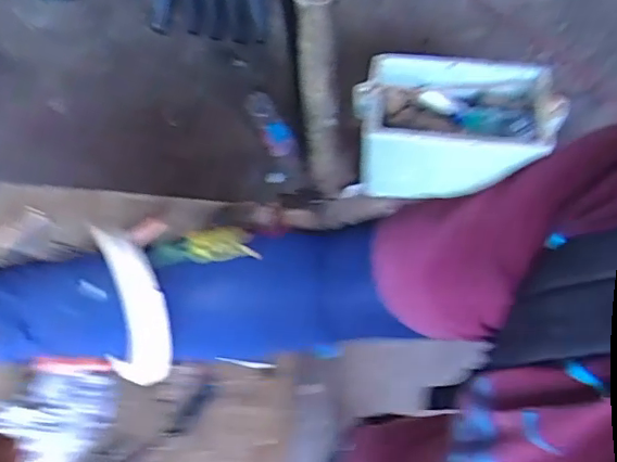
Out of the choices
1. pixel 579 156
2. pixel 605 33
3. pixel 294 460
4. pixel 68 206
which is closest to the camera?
pixel 579 156

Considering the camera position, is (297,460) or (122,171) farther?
(122,171)

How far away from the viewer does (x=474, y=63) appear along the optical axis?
142.9 cm

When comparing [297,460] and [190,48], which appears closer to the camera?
[297,460]

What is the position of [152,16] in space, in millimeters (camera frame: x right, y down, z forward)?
(-461, -635, 1789)

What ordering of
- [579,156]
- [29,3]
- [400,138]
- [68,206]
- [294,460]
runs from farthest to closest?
[29,3] > [400,138] > [68,206] > [294,460] > [579,156]

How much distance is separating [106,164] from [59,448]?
1.174 metres

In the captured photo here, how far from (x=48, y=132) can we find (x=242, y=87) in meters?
0.581

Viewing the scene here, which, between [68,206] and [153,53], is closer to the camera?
[68,206]

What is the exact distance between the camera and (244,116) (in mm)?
1678

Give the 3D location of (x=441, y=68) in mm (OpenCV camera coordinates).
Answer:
(317, -387, 1440)

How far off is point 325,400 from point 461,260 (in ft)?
1.880

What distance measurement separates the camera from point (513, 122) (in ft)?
4.304

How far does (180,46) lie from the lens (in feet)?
5.902

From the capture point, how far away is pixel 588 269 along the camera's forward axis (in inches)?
10.51

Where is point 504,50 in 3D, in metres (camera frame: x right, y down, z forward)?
(0.580, -0.535, 1.786)

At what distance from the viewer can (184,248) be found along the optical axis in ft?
1.204

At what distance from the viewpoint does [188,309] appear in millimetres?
355

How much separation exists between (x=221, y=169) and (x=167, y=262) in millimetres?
1505

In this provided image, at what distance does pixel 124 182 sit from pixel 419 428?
4.867 feet

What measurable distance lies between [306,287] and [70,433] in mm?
599

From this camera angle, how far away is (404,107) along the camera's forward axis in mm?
1482

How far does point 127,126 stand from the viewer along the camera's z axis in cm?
177.7
